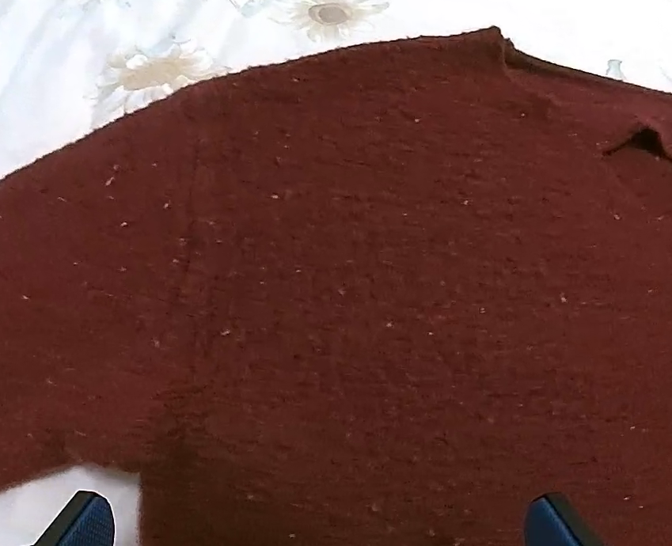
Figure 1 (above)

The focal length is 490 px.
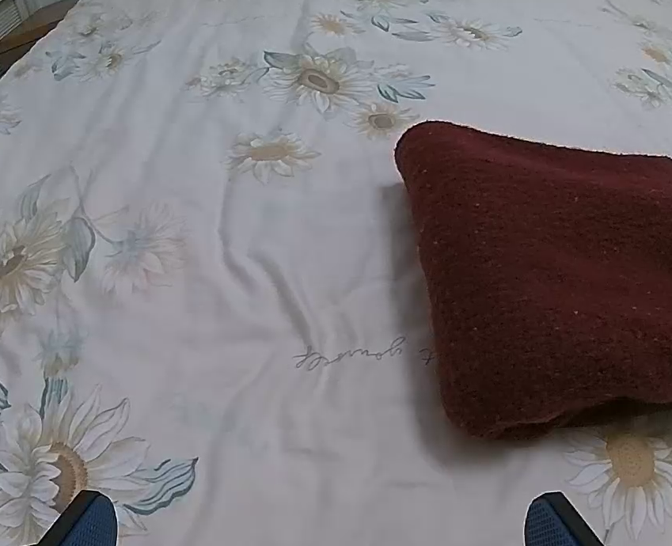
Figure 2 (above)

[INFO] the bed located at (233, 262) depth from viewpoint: 0.348 meters.
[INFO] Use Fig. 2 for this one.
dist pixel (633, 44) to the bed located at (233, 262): 0.787 meters.
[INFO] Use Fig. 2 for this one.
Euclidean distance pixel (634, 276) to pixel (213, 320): 0.267 meters.
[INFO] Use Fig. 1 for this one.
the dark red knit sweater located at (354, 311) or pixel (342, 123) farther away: Pixel (342, 123).
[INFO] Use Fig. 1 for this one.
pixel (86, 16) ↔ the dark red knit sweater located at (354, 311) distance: 0.322 meters.
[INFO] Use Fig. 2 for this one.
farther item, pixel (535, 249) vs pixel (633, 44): Pixel (633, 44).
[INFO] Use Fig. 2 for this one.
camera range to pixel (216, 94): 0.524 meters.
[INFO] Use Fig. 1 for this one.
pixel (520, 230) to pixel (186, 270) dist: 0.134 meters.
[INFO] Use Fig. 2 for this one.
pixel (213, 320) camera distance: 0.316 meters.
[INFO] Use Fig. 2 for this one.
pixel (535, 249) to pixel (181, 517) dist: 0.245 meters.
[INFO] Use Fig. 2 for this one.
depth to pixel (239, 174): 0.415 meters.
